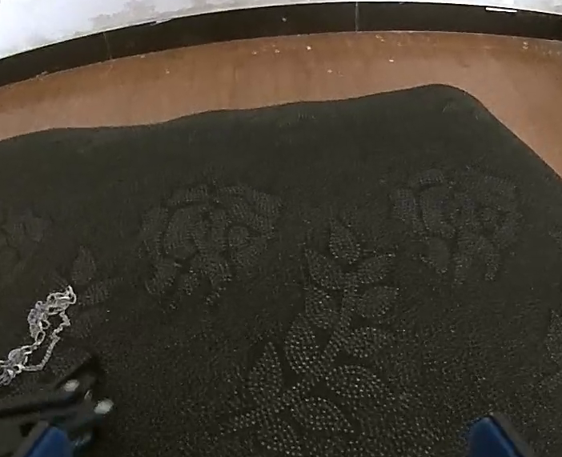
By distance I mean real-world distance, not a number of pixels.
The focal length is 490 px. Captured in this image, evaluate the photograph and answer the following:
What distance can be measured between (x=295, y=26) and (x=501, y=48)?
682 millimetres

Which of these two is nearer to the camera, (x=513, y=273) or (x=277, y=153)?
(x=513, y=273)

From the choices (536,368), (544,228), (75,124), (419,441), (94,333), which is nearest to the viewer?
(419,441)

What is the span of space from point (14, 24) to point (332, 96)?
1.07 meters

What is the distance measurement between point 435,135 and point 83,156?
0.28m

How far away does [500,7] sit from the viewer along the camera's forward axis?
56.61 inches

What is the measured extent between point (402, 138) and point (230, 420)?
9.89 inches

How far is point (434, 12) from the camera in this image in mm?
1452

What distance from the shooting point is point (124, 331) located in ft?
0.87

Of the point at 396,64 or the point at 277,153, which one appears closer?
the point at 277,153

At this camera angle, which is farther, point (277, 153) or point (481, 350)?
point (277, 153)

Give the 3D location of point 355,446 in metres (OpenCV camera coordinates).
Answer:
(0.036, 0.102, 0.213)

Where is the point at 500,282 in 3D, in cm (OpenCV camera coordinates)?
(13.1, 3.0, 27.2)

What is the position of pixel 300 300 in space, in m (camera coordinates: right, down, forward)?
(0.011, 0.040, 0.273)

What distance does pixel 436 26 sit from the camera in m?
1.49

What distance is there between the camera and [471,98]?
1.376 feet

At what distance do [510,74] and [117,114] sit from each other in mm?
1148

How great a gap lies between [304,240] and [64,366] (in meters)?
0.16

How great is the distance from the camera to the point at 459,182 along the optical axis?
0.34 metres

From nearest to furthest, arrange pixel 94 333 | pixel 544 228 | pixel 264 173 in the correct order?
1. pixel 94 333
2. pixel 544 228
3. pixel 264 173

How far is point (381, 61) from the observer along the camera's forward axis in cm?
137.1

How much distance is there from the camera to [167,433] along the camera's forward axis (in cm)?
22.2

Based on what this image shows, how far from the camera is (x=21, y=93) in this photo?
1.45 metres
